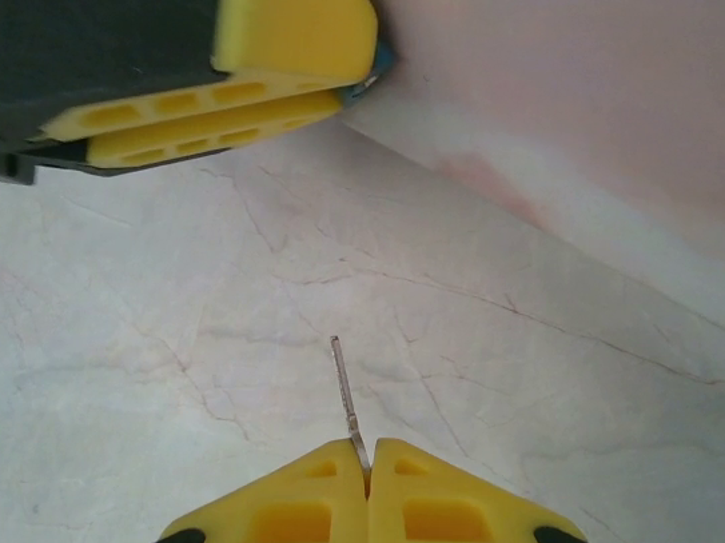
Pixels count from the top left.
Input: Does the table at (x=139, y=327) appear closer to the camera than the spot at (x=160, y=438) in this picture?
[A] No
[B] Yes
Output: [A] No
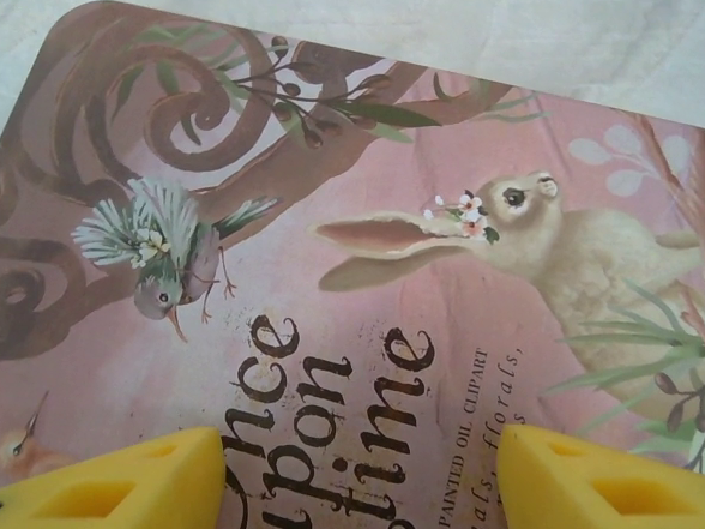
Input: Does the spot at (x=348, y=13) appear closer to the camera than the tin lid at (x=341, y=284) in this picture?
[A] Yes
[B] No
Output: [B] No
